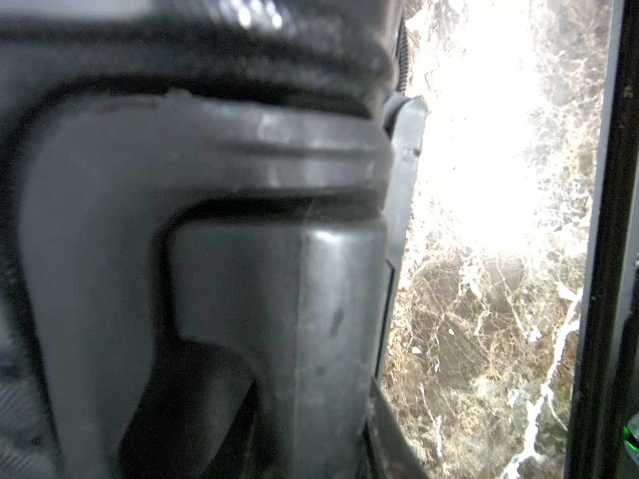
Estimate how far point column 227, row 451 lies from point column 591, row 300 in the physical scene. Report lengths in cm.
30.2

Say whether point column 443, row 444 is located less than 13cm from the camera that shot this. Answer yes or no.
No.

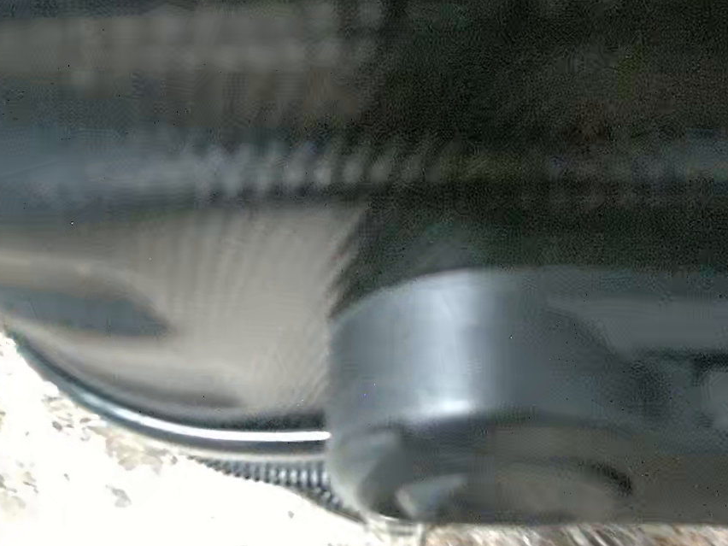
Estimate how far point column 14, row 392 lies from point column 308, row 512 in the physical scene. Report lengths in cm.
11.9

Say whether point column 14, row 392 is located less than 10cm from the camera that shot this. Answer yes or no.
No.

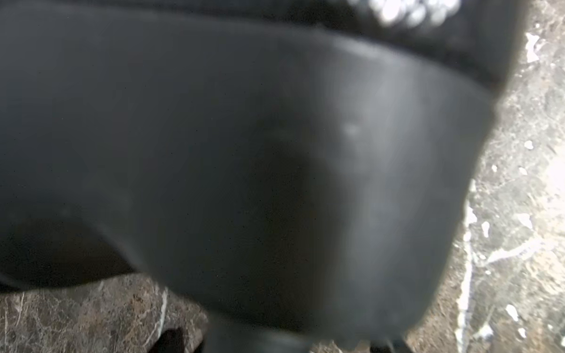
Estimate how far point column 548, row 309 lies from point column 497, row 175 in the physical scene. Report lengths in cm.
8.1

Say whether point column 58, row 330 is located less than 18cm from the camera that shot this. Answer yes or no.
No.

